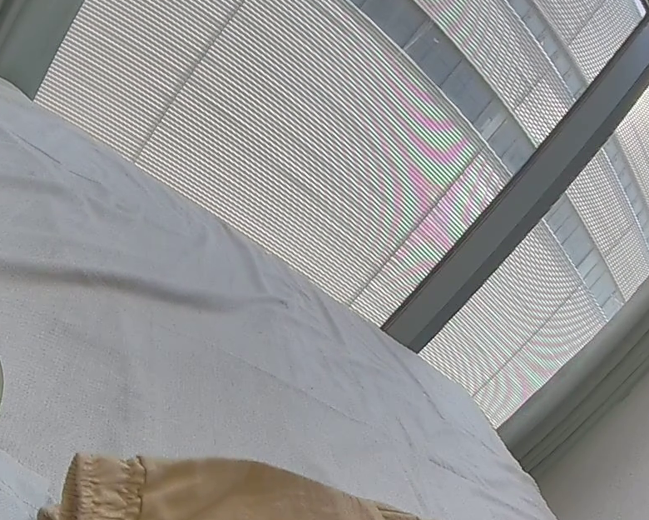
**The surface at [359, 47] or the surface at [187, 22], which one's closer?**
the surface at [187, 22]

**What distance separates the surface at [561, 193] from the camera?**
1.41 metres

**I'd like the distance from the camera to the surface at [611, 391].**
1.68 metres

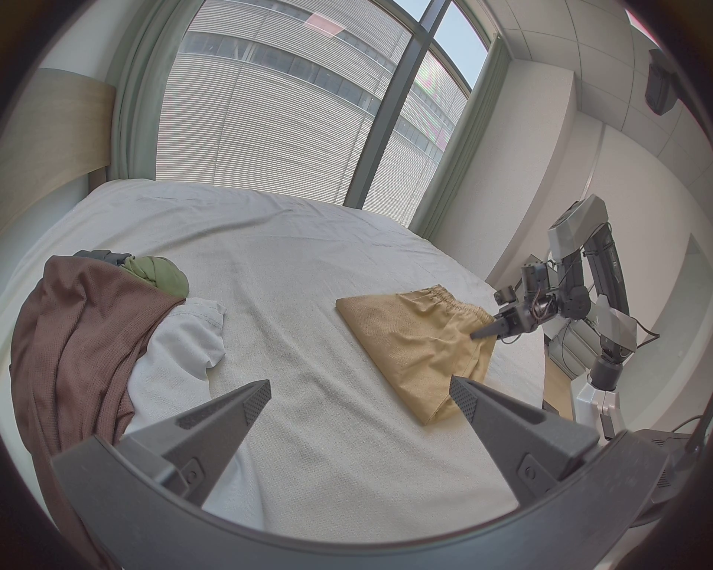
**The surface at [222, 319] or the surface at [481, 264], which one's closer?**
the surface at [222, 319]

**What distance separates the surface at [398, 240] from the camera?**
1.02 metres

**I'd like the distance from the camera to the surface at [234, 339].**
0.23 metres

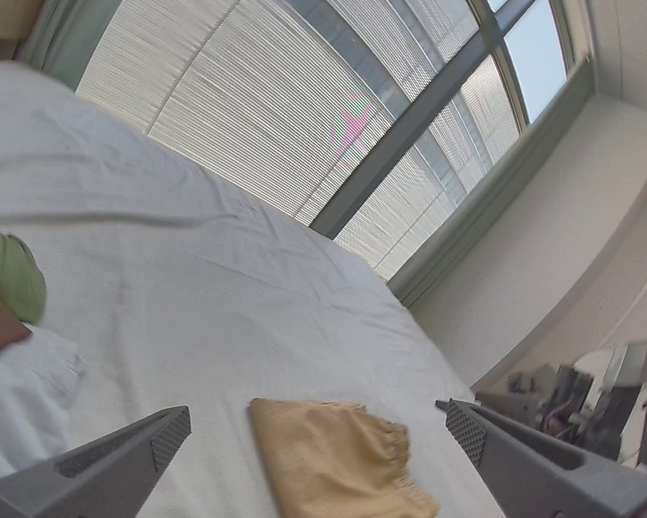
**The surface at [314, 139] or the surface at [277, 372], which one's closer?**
the surface at [277, 372]

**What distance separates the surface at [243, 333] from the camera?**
0.42 metres

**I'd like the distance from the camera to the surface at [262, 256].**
0.70 metres

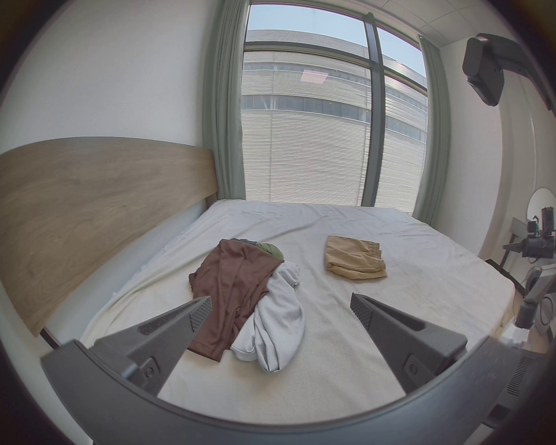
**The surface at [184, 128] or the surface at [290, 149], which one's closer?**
the surface at [184, 128]

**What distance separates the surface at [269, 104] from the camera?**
1.21 metres

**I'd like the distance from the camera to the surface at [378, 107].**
1.12 metres

